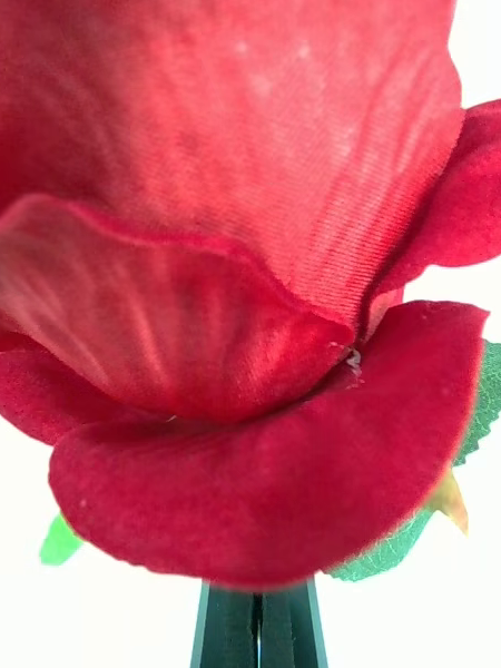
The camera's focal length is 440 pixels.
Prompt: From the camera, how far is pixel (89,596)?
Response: around 30.9 centimetres

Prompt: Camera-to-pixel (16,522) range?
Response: around 29.7 centimetres

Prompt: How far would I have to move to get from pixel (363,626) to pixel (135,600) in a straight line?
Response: around 16.9 centimetres

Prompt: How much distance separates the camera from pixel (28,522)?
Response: around 29.7 centimetres

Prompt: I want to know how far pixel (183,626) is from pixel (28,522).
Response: around 13.2 centimetres

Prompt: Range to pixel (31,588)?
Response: around 30.5 centimetres

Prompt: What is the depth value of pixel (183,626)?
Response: around 31.4 centimetres

